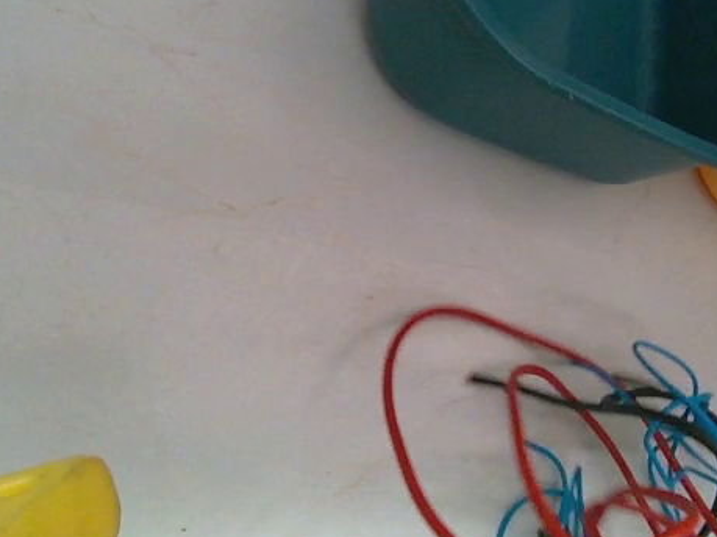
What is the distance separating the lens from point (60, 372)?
161 millimetres

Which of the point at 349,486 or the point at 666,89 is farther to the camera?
the point at 666,89

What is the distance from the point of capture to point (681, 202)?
267mm

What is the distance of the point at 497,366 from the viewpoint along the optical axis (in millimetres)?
214

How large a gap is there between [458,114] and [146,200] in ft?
0.330

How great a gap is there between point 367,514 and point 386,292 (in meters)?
0.068

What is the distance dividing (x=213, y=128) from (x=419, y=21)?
6.8cm

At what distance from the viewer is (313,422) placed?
0.605ft

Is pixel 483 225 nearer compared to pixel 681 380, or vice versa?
pixel 483 225

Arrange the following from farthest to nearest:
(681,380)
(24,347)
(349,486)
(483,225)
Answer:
(681,380), (483,225), (349,486), (24,347)

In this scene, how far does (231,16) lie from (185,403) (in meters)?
0.117

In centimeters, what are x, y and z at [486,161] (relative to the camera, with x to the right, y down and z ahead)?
(4.8, -4.0, 22.5)

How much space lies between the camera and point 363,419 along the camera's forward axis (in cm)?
19.1

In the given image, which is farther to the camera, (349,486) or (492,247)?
(492,247)

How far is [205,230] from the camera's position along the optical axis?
18.0 cm

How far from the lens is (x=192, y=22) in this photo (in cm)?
18.8

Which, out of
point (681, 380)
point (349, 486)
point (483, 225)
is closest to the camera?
point (349, 486)

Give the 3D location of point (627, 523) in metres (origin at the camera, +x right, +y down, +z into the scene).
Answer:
(0.102, 0.098, 0.227)

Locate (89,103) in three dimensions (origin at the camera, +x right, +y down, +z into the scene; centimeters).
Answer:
(-7.3, -4.5, 17.3)

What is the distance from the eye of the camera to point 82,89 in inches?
6.79

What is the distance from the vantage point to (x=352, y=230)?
0.652 feet

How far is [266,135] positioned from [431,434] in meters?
0.109
